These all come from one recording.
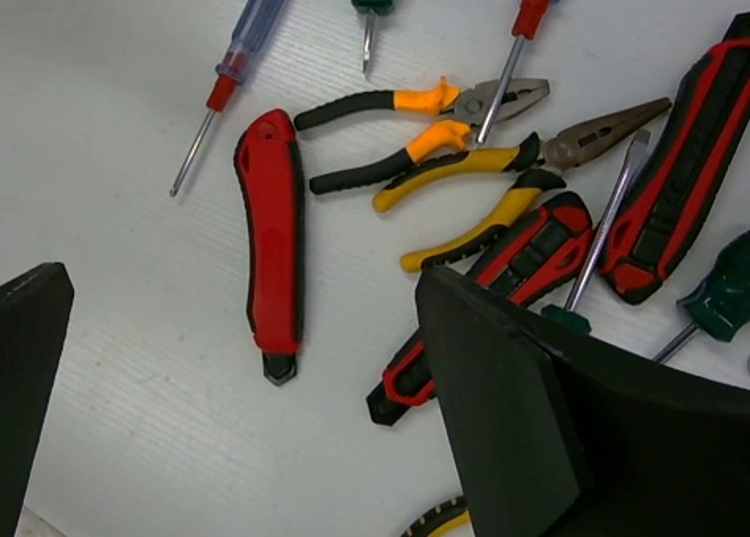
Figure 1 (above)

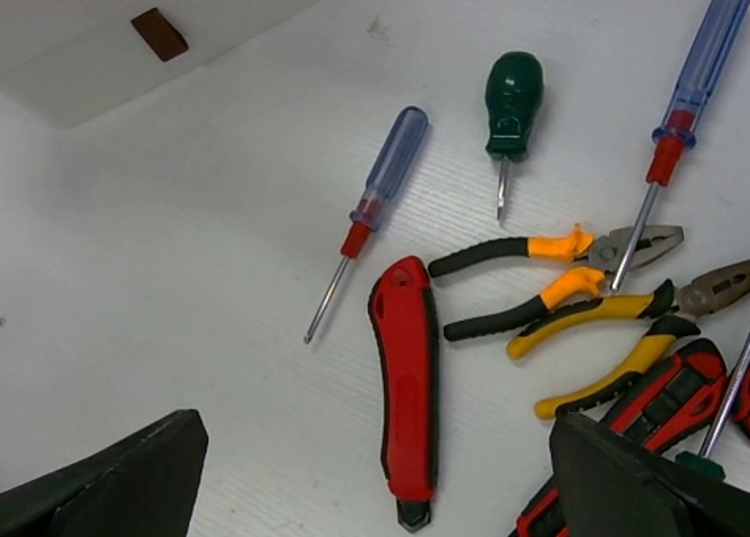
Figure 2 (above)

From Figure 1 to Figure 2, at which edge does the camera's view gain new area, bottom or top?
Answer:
Top
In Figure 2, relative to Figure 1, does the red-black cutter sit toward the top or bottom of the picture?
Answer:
Bottom
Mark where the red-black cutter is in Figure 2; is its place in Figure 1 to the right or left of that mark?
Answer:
Left
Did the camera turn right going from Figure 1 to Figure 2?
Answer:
No
